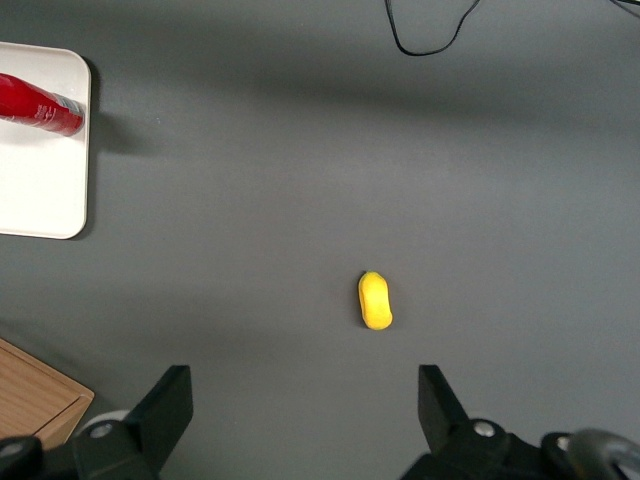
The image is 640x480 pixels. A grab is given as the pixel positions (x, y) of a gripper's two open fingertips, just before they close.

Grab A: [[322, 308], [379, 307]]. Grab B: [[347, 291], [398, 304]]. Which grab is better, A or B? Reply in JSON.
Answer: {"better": "B", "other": "finger_hits_object"}

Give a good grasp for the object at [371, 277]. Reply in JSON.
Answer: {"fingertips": [[352, 301], [392, 295]]}

